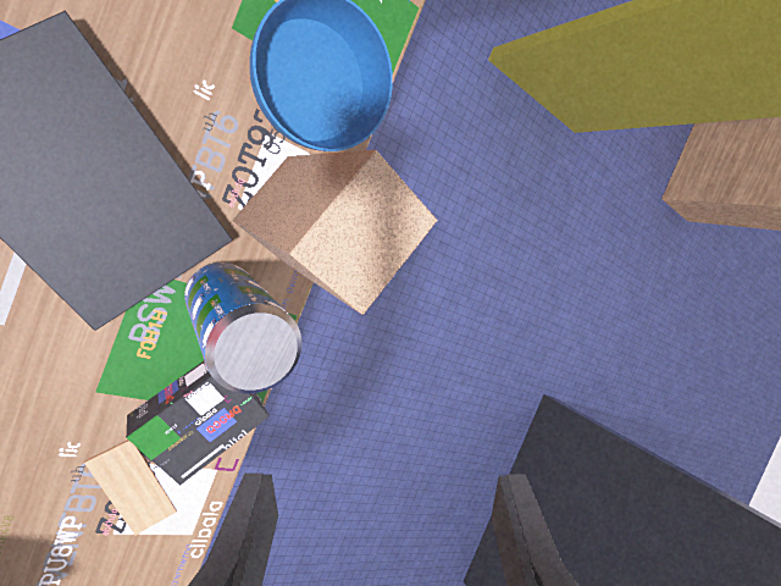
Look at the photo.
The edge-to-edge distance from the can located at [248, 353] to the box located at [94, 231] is 0.007m.
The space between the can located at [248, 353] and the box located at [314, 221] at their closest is 0.025m.
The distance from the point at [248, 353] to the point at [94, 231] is 0.144m.
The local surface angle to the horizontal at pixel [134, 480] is 0°.
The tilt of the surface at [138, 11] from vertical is 90°.
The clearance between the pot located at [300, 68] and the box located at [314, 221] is 0.007m.
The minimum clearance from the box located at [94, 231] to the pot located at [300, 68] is 0.069m.
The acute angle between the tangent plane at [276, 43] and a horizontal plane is 0°.
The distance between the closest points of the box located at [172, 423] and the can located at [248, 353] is 0.021m.
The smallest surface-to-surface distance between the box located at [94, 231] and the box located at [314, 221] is 0.010m.
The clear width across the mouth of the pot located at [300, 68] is 0.101m.
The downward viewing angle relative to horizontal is 58°.
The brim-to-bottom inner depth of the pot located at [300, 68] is 0.035m.
